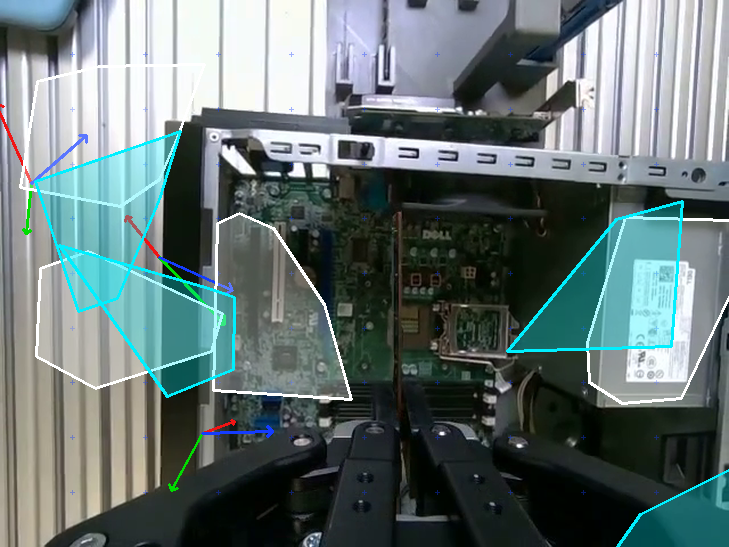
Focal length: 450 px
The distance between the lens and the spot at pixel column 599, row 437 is 17.1 inches.
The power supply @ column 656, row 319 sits 11.2 inches from the camera.
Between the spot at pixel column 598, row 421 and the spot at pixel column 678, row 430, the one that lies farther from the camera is the spot at pixel column 598, row 421.
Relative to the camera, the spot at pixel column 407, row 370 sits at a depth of 16.1 inches.
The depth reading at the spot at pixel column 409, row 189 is 10.6 inches.
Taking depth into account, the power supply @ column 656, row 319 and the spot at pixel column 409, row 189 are 7.0 inches apart.
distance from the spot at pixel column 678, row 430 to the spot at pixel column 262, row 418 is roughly 12.9 inches
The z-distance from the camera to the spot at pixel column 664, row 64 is 17.2 inches.
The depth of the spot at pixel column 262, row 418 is 15.8 inches.
